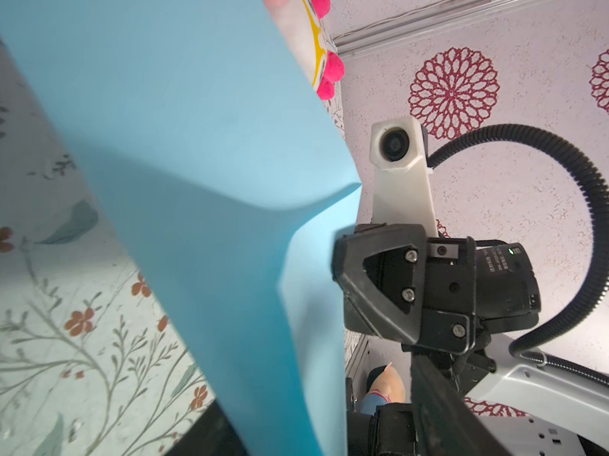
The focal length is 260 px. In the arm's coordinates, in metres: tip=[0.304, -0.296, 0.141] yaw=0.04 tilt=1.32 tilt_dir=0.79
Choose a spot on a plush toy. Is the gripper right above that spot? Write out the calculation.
Plush toy: pixel (295, 15)
Where the gripper would land: (90, 350)
Error right in the image ≈ 0.062 m
Error up in the image ≈ 0.262 m
Image right, in the arm's axes = (cos(yaw), sin(yaw)) = (cos(0.04), sin(0.04)) = (0.999, 0.040)
Image up, in the arm's axes = (-sin(yaw), cos(yaw)) = (-0.040, 0.999)
Move = error right × image right + error up × image up = 0.062 × (0.999, 0.040) + 0.262 × (-0.040, 0.999) = (0.051, 0.264) m
Goal = tip + move = (0.304, -0.296) + (0.051, 0.264) = (0.355, -0.032) m
Length of the move = √(0.051² + 0.264²) = 0.269 m
Lined up (within 0.02 m)? 0.269 ≥ 0.02, so no
